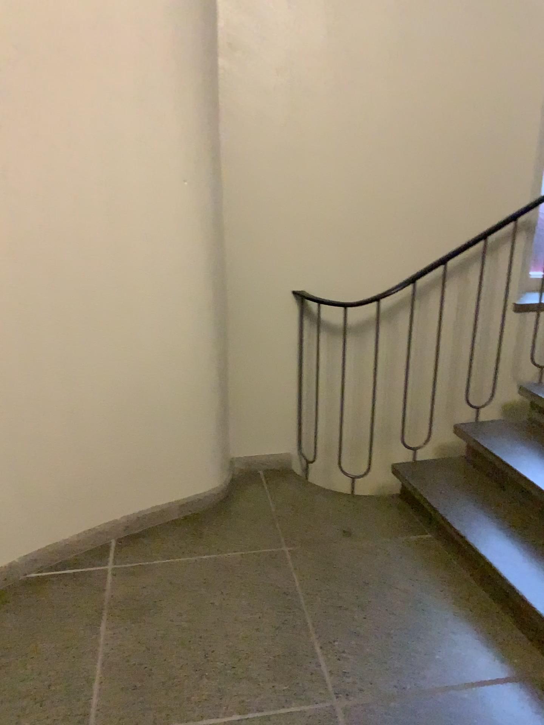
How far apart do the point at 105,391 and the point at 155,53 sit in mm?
1222

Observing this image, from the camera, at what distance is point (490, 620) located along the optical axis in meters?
2.03

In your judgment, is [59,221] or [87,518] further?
[87,518]

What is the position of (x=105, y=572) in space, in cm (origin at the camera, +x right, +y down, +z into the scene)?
(-62, 81, 223)

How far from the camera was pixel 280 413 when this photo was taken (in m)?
2.96

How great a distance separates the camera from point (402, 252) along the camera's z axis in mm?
2828

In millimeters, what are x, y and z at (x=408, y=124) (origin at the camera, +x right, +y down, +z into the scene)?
(605, -1015, 2645)

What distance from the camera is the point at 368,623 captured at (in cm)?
201

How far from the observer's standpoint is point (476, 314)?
300 centimetres

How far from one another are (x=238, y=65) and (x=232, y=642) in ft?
7.10

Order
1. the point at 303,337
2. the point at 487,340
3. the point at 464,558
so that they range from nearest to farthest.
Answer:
the point at 464,558
the point at 303,337
the point at 487,340

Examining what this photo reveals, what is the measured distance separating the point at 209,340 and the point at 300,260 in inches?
23.3

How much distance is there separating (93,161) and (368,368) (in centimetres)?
160

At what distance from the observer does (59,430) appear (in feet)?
7.27

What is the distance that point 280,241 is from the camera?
8.87 ft

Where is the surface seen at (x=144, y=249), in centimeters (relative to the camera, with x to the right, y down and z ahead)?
(-47, -39, 223)

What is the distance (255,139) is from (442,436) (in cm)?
179

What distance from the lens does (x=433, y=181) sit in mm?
2748

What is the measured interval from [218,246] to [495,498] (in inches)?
62.2

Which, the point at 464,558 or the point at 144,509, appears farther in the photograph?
the point at 144,509

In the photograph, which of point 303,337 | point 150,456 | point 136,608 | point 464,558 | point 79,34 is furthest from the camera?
point 303,337

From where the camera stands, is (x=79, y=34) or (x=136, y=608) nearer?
(x=79, y=34)

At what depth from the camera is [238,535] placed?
2.46 meters
